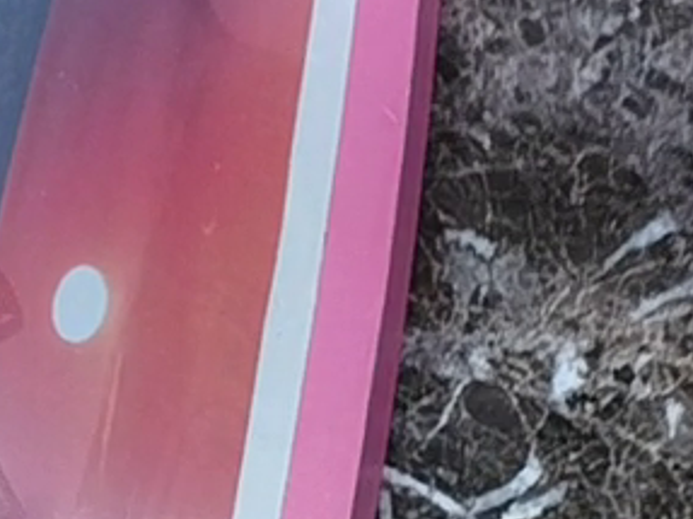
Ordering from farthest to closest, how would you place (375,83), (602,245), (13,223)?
(13,223) → (375,83) → (602,245)

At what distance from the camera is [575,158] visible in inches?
8.96

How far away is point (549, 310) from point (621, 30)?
0.278 ft

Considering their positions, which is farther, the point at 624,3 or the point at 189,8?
the point at 189,8

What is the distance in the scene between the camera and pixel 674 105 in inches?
8.62

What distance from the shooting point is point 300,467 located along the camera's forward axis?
227 mm

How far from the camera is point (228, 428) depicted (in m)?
0.241

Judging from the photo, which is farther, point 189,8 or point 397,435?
point 189,8

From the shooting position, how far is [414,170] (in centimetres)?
23.6

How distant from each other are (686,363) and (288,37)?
6.17 inches

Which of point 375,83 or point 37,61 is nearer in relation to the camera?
point 375,83

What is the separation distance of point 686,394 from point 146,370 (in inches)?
6.40

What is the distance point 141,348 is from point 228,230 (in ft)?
0.157

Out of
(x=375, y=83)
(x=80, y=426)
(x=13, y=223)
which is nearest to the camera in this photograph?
(x=375, y=83)

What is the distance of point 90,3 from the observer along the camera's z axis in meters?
0.303

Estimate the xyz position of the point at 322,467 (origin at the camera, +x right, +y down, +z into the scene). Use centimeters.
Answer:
(-0.6, 5.7, 22.4)

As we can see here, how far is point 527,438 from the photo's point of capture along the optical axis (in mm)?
216

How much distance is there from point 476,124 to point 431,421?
8.7 centimetres

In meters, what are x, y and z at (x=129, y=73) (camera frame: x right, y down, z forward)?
(-0.077, -0.067, 0.286)

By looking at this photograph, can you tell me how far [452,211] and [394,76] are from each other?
0.140 ft

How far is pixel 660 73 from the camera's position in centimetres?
22.2

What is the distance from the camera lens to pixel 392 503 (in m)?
0.227

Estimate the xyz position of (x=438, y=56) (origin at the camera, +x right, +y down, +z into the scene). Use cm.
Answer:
(2.9, -6.2, 25.0)
